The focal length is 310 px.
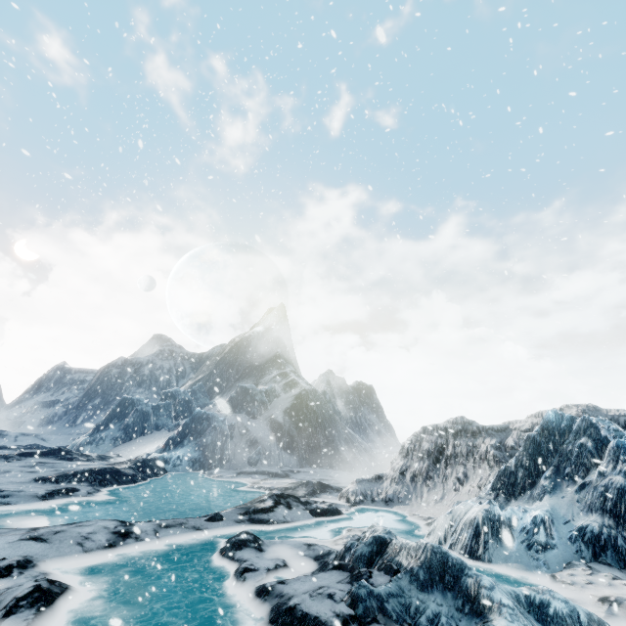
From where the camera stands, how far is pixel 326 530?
12.9 meters

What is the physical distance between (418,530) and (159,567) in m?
10.0

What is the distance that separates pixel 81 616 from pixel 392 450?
7045cm

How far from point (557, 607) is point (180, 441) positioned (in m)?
33.9

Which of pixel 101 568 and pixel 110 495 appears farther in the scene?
pixel 110 495

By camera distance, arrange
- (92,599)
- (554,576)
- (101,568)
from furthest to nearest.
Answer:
(554,576)
(101,568)
(92,599)

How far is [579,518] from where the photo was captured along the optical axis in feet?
35.7

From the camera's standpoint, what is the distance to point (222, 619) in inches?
243

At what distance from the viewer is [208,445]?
32.2 metres

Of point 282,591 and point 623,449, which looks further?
point 623,449

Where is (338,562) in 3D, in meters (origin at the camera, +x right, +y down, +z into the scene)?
(0.62, 5.94, 7.45)

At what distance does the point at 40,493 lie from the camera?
570 inches

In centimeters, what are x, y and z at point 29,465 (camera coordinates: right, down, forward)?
(-2130, 1144, 2355)

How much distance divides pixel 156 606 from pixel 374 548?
4.83 metres

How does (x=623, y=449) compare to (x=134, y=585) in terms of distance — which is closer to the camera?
(x=134, y=585)

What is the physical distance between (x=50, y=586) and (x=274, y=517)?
797 centimetres

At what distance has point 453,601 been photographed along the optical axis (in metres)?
5.83

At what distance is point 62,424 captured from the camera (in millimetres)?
71938

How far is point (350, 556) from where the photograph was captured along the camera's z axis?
7.44 metres

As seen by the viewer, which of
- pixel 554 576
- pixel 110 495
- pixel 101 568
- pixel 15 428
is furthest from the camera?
pixel 15 428

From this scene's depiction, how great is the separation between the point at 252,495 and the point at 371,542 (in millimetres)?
14529

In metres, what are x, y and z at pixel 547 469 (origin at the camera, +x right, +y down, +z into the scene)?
(10.22, 6.85, 13.65)

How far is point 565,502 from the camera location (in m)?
11.7
